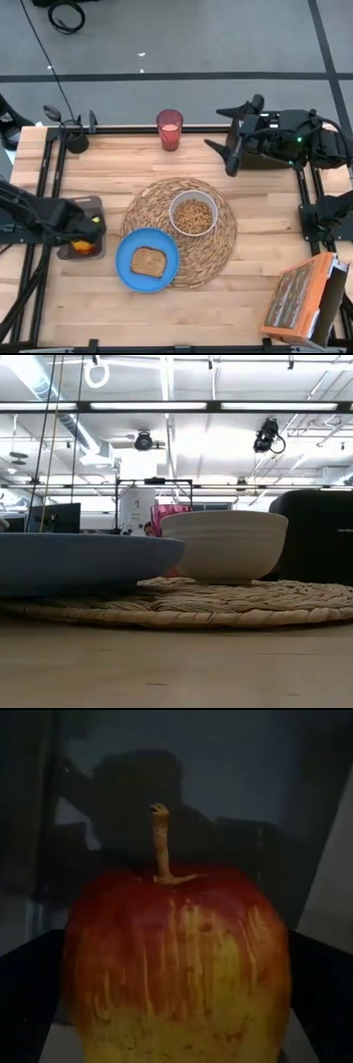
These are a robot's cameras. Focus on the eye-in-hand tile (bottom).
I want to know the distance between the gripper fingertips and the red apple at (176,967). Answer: 32 mm
